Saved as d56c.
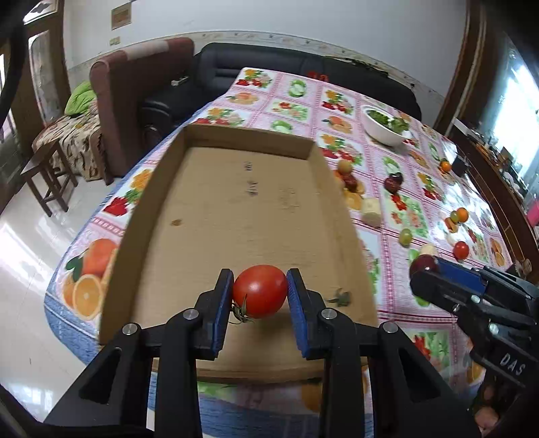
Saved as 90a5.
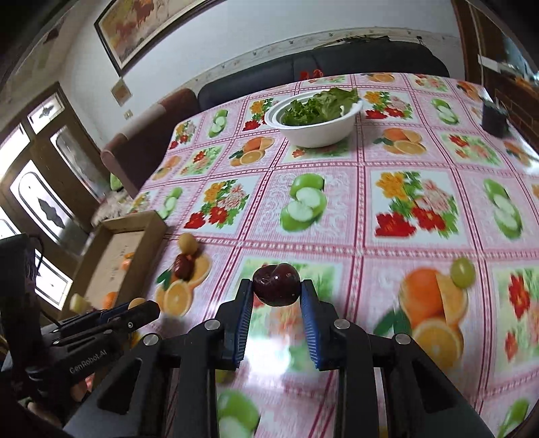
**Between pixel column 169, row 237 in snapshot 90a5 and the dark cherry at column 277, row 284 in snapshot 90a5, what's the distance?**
23.0 centimetres.

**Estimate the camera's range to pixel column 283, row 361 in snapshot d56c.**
13.7 centimetres.

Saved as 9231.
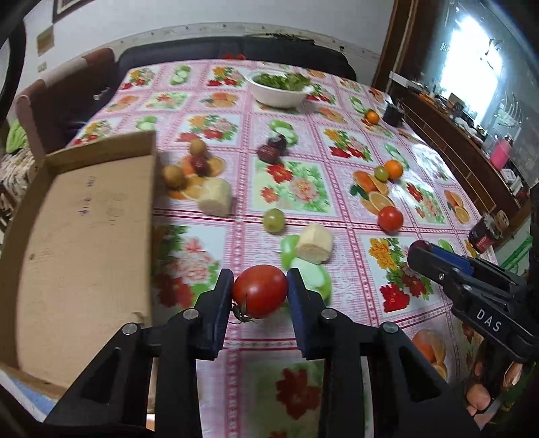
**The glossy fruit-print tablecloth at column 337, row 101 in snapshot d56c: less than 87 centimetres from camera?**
Yes.

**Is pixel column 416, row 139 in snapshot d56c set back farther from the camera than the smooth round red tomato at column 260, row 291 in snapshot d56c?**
Yes.

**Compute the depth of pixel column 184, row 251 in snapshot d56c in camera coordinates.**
18.8 centimetres.

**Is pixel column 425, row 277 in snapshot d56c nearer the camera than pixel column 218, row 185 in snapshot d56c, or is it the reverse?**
Pixel column 425, row 277 in snapshot d56c.

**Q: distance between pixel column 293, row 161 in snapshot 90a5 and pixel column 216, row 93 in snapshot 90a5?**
146.0 centimetres.

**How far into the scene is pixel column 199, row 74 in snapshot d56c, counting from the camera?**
127.1 centimetres.

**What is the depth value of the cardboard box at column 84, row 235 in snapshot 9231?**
16.2 centimetres.

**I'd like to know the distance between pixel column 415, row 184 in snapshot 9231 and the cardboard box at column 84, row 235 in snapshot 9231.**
50.4 centimetres.

